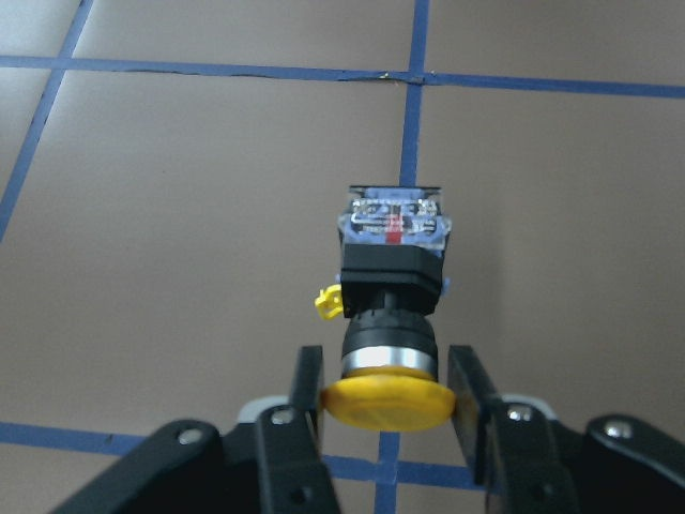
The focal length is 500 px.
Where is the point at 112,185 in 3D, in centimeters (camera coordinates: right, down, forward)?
(-14.6, -4.3, 30.6)

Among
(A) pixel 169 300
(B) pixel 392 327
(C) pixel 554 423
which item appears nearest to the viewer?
(C) pixel 554 423

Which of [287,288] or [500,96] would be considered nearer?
[287,288]

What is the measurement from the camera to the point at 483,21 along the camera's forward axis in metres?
0.341

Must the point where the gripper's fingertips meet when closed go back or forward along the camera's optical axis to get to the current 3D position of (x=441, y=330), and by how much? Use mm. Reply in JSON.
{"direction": "forward", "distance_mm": 106}

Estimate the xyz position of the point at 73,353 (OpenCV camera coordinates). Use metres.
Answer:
(-0.149, 0.053, 0.268)

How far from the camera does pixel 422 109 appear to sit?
317 mm

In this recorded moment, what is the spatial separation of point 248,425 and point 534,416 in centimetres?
6.4

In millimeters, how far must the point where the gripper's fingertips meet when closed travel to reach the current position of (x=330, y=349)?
107

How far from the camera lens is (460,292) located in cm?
27.2

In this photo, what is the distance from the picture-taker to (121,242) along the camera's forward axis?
0.291 metres

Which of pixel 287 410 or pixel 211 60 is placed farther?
pixel 211 60

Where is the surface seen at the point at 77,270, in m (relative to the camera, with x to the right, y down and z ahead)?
(-0.157, 0.008, 0.286)

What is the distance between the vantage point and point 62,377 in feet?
0.866

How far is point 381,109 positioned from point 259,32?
0.107 m

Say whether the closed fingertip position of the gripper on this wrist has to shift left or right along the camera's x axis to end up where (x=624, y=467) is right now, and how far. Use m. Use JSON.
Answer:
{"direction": "right", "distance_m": 0.041}

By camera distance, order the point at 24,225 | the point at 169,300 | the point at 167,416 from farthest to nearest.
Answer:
the point at 24,225
the point at 169,300
the point at 167,416

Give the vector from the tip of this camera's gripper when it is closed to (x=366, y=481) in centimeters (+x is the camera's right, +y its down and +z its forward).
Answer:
(-0.4, 7.0, 8.1)

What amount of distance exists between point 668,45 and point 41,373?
0.429 meters

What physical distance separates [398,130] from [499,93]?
70 millimetres

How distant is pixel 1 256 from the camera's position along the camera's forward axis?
291 millimetres

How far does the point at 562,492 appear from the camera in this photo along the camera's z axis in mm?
80

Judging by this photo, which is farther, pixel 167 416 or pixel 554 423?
pixel 167 416

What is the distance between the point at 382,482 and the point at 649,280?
177mm

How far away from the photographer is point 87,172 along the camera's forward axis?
12.20 inches

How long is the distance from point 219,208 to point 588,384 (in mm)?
223

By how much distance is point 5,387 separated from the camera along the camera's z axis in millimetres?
263
